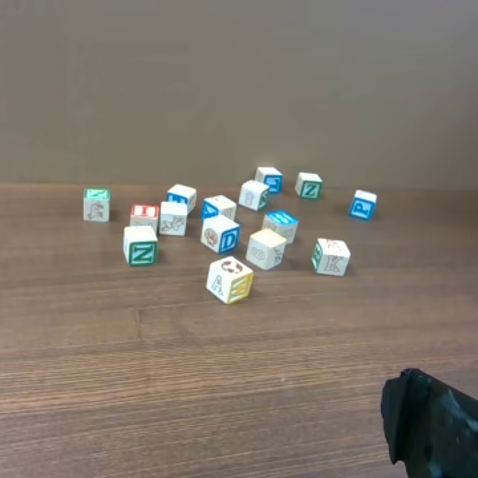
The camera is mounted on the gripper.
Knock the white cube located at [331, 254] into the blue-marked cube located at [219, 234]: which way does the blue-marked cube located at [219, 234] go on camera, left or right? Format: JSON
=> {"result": "left"}
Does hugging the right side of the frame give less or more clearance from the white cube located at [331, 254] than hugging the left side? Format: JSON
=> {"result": "less"}
